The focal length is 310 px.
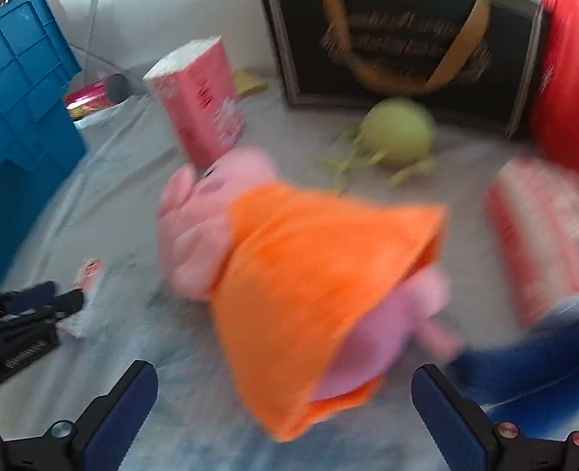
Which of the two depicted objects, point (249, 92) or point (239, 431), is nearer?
point (239, 431)

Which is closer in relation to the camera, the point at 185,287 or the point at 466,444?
the point at 466,444

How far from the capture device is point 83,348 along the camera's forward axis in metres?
0.207

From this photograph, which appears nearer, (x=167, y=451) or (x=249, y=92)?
(x=167, y=451)

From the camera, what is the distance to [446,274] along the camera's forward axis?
198 mm

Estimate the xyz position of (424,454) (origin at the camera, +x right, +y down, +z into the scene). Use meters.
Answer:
(0.081, 0.123, 0.131)

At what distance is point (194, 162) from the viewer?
0.307 metres

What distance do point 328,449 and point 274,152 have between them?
266 millimetres

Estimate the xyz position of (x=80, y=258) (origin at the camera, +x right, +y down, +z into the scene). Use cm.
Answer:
(-22.0, 1.7, 26.9)

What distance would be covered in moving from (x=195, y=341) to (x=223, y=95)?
0.231m

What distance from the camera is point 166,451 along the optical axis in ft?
0.498

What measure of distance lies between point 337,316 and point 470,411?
0.057m

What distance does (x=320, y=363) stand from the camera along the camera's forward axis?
103 mm

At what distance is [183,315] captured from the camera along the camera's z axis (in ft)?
0.697

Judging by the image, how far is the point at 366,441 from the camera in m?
0.143

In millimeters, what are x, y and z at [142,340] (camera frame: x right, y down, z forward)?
(-113, 77, 204)

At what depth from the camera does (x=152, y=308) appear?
0.723 feet

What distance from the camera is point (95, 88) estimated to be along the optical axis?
0.483 metres

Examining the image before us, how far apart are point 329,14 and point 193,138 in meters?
0.184

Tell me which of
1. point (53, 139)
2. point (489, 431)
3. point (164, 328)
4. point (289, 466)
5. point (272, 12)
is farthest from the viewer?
point (53, 139)

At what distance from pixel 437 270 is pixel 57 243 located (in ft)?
1.301

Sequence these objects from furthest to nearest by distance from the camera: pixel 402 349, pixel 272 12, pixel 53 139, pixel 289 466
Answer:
1. pixel 53 139
2. pixel 272 12
3. pixel 402 349
4. pixel 289 466

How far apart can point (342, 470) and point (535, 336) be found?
15.9cm
